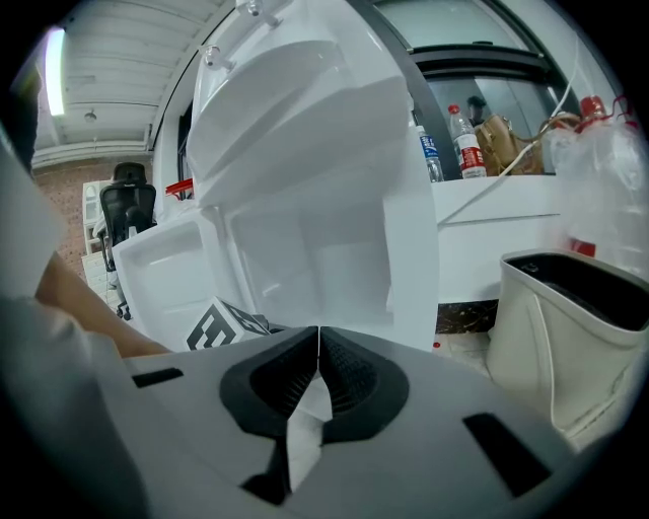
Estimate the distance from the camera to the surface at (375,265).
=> Close to 0.290 meters.
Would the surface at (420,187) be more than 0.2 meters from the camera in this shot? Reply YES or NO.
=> NO
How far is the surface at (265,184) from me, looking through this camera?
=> About 0.167 meters.
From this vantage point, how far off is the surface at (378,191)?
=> It's about 0.109 meters away.
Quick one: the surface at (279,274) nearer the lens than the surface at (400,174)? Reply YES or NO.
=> NO
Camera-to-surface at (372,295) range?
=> That's 0.309 meters.
